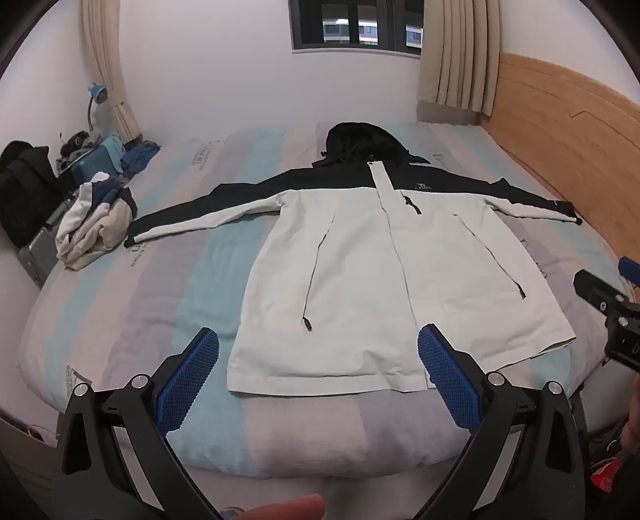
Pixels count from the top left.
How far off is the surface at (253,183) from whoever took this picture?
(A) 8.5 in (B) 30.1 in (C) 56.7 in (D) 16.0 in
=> (B) 30.1 in
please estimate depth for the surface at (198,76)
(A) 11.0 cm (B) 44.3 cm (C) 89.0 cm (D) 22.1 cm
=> (C) 89.0 cm
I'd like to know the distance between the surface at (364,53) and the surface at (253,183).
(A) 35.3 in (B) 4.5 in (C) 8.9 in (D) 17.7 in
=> (A) 35.3 in
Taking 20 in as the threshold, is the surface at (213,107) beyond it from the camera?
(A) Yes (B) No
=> (A) Yes
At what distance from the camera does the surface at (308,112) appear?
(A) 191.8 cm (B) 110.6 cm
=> (B) 110.6 cm
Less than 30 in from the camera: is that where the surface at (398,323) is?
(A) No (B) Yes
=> (B) Yes
